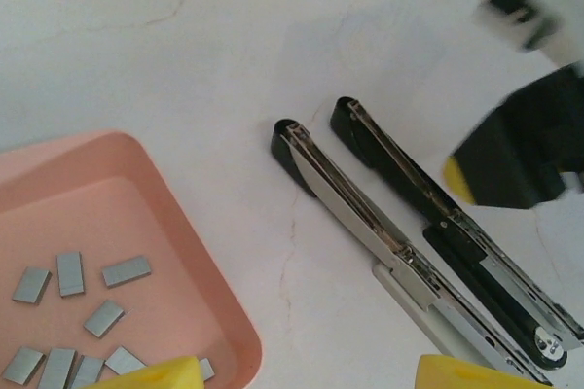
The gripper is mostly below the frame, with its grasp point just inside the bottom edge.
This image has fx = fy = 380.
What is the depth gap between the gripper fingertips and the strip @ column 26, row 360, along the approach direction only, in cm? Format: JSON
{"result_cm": 8.3}
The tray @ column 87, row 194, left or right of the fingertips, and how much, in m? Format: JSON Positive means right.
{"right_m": -0.150}
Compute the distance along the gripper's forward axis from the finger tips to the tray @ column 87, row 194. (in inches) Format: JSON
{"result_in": 6.9}
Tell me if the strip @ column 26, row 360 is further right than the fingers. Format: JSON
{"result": false}
